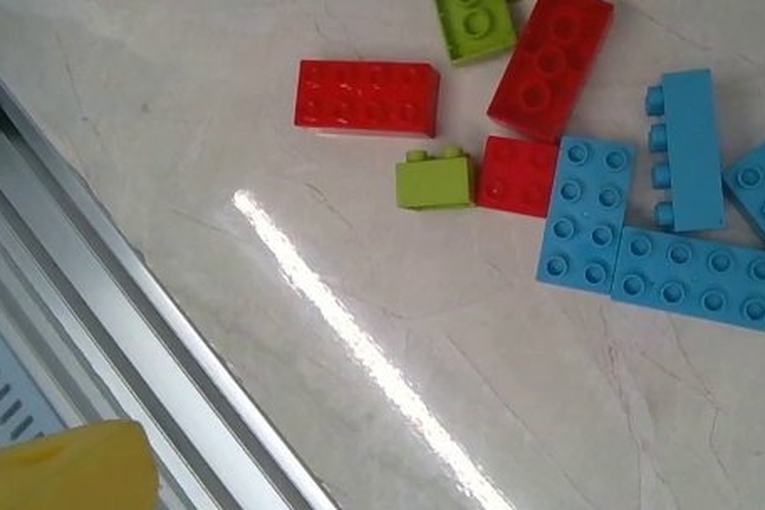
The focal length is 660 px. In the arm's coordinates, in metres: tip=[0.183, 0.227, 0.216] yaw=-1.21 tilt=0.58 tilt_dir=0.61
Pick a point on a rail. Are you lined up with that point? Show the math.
Rail: at (143, 351)
Going straight down, the gripper lands at: (551, 329)
Error right in the picture ≈ -0.209 m
Error up in the picture ≈ -0.012 m
Picture right, in the arm's axes = (cos(yaw), sin(yaw)) = (cos(-1.21), sin(-1.21)) = (0.353, -0.936)
Picture up, in the arm's axes = (-sin(yaw), cos(yaw)) = (0.936, 0.353)
Move = error right · picture right + error up · picture up = -0.209 · (0.353, -0.936) + (-0.012) · (0.936, 0.353) = (-0.085, 0.191) m
New position = tip + move = (0.183, 0.227) + (-0.085, 0.191) = (0.098, 0.418) m
Length of the move = √((-0.085)² + 0.191²) = 0.209 m
Lined up (within 0.02 m)? 0.209 ≥ 0.02, so no
